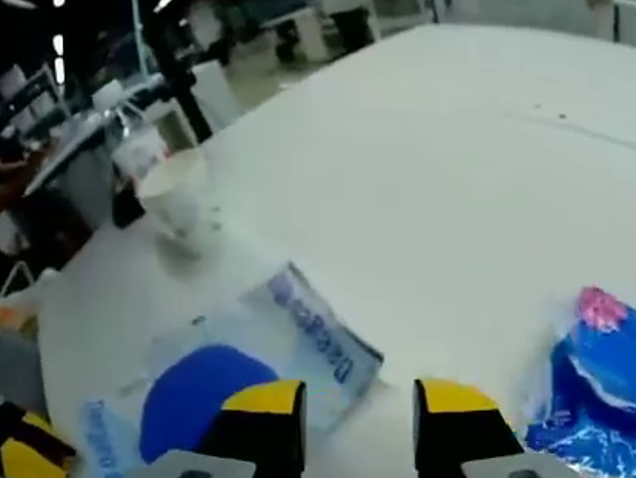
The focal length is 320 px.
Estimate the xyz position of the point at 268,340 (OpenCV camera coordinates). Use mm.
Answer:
(-32, 63, 195)

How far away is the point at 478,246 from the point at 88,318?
0.381 m

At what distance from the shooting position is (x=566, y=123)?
263 millimetres

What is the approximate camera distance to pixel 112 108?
245 mm

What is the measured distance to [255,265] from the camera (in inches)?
10.16

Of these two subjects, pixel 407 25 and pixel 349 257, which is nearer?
pixel 349 257

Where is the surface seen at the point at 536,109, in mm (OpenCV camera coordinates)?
(254, -154, 299)

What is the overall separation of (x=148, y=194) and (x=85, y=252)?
289 millimetres

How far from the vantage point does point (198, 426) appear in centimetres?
15.8

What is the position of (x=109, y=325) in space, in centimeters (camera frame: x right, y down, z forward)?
(-20.7, 8.4, 26.6)

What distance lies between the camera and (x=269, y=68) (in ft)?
11.760

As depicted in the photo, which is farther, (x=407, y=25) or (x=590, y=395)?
(x=407, y=25)

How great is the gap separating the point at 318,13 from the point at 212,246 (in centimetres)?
365.3

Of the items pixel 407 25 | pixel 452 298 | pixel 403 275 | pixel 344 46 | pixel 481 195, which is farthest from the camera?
pixel 344 46

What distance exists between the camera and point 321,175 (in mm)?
322

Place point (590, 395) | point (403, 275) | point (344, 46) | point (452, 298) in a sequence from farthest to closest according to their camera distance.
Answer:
1. point (344, 46)
2. point (403, 275)
3. point (452, 298)
4. point (590, 395)

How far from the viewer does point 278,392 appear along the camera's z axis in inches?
3.67

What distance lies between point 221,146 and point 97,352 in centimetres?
35.3

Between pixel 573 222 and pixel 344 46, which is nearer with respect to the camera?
pixel 573 222

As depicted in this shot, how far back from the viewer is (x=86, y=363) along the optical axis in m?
0.237

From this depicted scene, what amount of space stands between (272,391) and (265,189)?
26.8cm

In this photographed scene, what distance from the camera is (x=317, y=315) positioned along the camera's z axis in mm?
176

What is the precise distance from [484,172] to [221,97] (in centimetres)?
177.6
